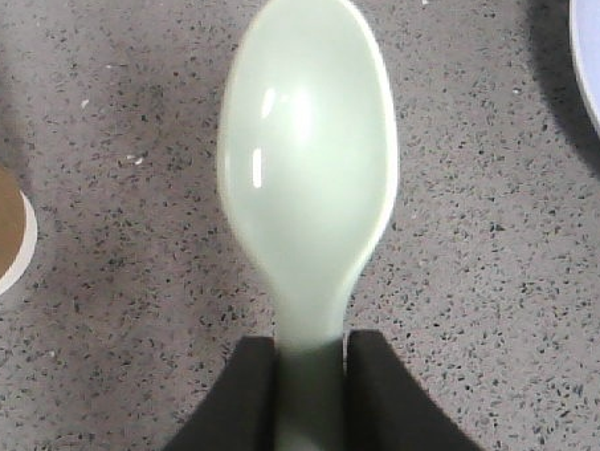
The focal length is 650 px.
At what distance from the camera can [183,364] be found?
0.262 m

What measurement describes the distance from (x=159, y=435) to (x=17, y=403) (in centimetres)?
5.8

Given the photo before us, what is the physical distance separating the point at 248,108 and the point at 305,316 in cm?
3.9

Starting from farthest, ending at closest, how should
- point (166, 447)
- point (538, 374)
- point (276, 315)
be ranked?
point (538, 374), point (276, 315), point (166, 447)

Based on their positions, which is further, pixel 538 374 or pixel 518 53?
pixel 518 53

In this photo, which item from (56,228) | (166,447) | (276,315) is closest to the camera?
(166,447)

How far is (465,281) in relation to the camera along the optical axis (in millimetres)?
266

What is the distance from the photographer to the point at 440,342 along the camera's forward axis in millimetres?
259

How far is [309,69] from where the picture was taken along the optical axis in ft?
0.388

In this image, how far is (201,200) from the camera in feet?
0.918

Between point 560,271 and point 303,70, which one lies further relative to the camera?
point 560,271

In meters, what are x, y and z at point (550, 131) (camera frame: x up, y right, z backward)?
(0.041, 0.109, -0.282)

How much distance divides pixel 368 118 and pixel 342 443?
5.7 cm

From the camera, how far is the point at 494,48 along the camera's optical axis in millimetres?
294

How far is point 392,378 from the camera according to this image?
0.097 meters

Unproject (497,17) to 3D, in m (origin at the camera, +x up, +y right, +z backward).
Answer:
(0.095, 0.091, -0.298)

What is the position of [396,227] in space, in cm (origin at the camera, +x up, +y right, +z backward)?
(-0.1, 4.1, -27.3)

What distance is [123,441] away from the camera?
255 millimetres

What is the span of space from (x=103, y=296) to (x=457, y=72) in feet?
0.597

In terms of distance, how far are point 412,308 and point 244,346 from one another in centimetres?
16.4

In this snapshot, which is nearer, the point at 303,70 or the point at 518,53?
the point at 303,70

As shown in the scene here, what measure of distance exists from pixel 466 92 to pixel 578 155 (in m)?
0.055

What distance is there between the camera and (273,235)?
0.120 meters
